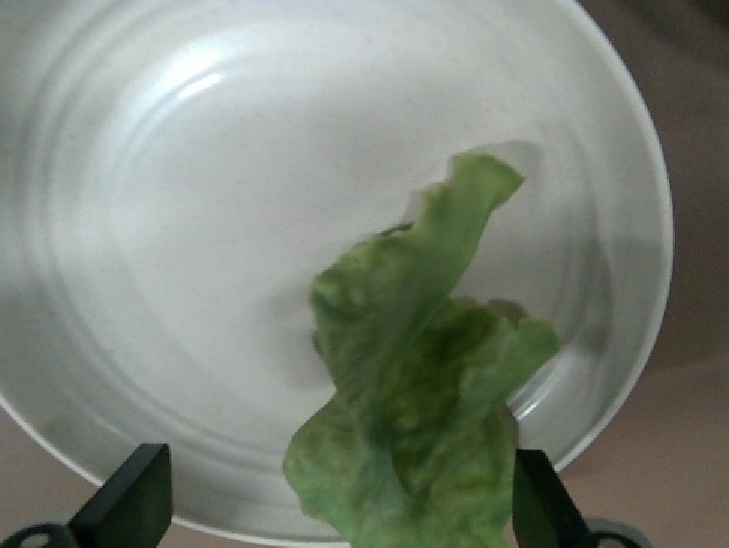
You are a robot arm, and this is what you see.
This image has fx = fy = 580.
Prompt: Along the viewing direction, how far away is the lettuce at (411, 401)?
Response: I'd say 163 millimetres.

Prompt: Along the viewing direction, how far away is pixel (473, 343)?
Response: I'd say 159 millimetres.

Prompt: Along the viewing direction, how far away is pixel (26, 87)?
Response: I'd say 147 millimetres.

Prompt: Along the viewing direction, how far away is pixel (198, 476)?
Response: I'd say 208 millimetres.

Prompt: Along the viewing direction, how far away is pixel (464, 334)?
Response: I'd say 160 millimetres.

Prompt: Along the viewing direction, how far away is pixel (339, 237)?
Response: I'd say 171 millimetres.

